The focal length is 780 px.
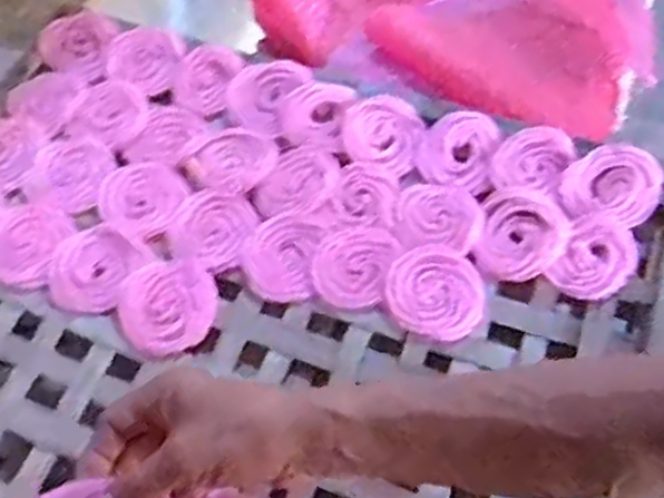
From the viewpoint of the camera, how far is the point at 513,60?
3.405 ft

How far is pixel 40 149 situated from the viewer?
67.7 cm

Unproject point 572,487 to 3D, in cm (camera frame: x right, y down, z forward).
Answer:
(13.1, 13.0, 41.8)

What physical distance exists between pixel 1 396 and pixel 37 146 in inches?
8.65

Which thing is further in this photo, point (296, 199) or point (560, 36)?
point (560, 36)

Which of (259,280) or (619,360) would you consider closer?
(619,360)

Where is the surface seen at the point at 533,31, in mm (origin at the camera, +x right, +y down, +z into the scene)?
(274, -295, 1058)

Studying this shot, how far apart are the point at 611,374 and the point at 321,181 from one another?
0.302 m

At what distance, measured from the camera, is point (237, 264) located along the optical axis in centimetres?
61.3

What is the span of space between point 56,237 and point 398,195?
272 millimetres

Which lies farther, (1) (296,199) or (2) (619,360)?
(1) (296,199)

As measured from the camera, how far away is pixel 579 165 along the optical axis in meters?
0.610

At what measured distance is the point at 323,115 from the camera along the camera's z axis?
67.1 centimetres

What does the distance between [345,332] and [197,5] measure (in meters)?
0.871

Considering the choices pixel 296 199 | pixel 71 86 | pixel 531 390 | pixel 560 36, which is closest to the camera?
pixel 531 390

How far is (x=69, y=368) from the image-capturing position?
0.582 metres

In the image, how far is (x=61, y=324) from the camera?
0.600 meters

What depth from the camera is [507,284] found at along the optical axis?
22.95 inches

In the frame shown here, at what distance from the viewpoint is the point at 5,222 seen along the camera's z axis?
637mm

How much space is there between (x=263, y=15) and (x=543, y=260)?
2.397ft

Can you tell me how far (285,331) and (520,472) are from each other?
0.226 m

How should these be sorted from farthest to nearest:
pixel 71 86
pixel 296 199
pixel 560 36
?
pixel 560 36 > pixel 71 86 > pixel 296 199

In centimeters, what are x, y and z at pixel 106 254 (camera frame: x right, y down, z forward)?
(-17.5, 0.5, 62.3)
